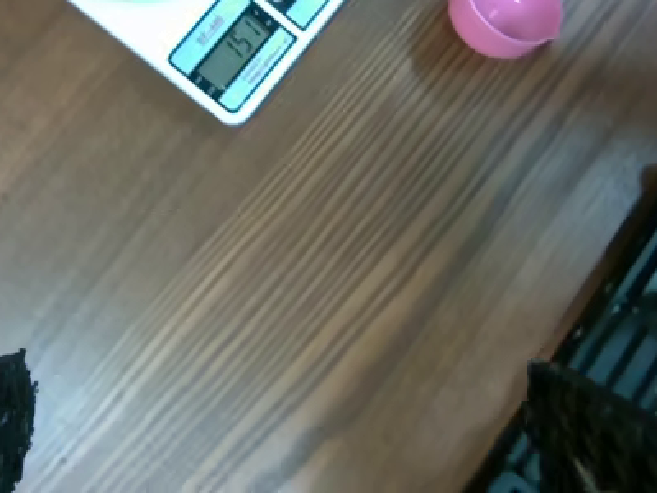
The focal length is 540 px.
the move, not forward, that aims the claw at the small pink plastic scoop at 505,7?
14.8 centimetres to the right and 2.9 centimetres up, roughly.
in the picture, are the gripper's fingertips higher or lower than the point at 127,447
The gripper's fingertips are higher in the picture.
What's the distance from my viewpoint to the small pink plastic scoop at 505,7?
About 36.8 centimetres.
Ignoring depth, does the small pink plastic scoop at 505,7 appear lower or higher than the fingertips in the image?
The small pink plastic scoop at 505,7 is higher in the image.
